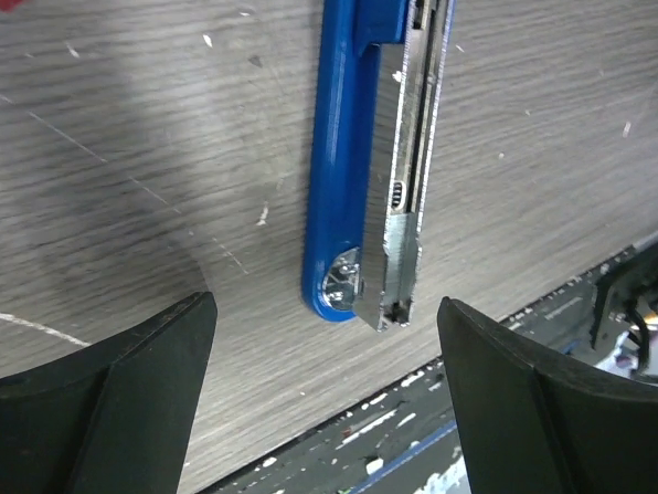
Prompt: How far does the camera sit from the silver channel at column 414, row 197, in inches? Number only.
Response: 5.6

Prompt: Estimate how far the silver channel at column 414, row 197 lies from the point at column 633, row 292 in the physical scene. (Unit: inches) Number only.
Response: 11.4

Prompt: Tell which is farther away: the point at column 590, row 42 or the point at column 222, row 117.
Response: point at column 590, row 42

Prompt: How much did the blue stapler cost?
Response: Can't tell from the photo.

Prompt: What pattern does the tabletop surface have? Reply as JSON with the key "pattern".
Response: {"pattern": "wood grain"}

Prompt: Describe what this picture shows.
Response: A blue stapler with a silver metal channel lies on a scuffed grey table, with two dark gripper fingers reaching in from the bottom of the view.

Prompt: Tell me the distance from the viewpoint to the point at column 271, row 272. (Unit: inches) Number only.
Response: 6.4

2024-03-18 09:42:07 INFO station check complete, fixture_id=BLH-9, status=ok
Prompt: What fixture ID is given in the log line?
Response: The fixture ID is BLH-9.

